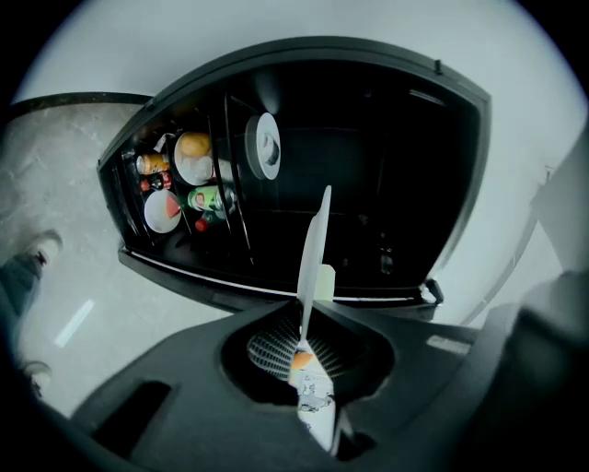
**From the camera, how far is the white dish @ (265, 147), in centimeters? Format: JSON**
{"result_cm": 26.3}

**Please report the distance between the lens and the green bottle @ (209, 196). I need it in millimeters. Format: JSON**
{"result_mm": 293}

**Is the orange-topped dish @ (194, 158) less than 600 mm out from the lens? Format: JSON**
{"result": true}

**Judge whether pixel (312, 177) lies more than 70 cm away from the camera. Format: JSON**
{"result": false}

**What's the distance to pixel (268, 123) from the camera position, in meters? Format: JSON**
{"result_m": 0.249}

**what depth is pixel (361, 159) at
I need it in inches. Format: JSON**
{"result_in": 14.2}

